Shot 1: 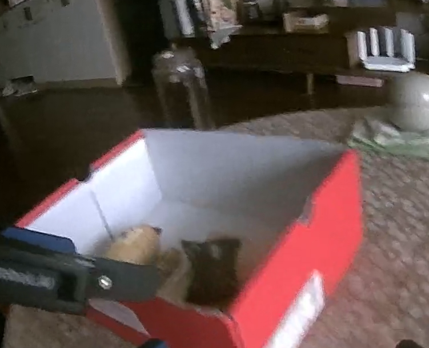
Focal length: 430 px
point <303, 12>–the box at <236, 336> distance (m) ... 2.00
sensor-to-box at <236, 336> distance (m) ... 0.24
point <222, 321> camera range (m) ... 0.24
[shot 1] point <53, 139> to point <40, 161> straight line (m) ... 0.32
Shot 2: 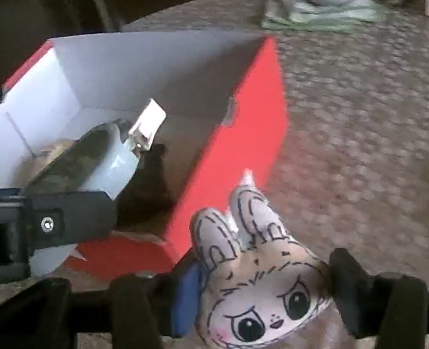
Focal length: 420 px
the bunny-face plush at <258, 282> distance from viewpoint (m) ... 0.12
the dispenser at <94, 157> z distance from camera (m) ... 0.17
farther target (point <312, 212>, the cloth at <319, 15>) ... cloth at <319, 15>
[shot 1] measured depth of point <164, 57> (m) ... 0.58
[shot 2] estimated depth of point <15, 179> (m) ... 0.45
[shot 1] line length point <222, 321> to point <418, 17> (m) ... 2.00
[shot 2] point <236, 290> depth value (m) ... 0.12
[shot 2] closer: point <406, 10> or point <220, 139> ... point <220, 139>
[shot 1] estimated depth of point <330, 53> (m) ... 1.95
